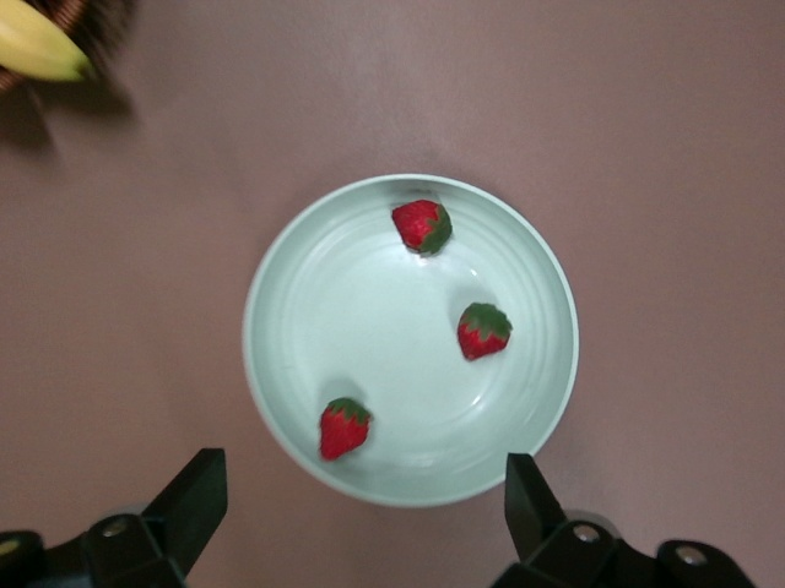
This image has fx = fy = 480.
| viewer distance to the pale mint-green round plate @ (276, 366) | 30 centimetres |
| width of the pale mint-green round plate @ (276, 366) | 20 centimetres |
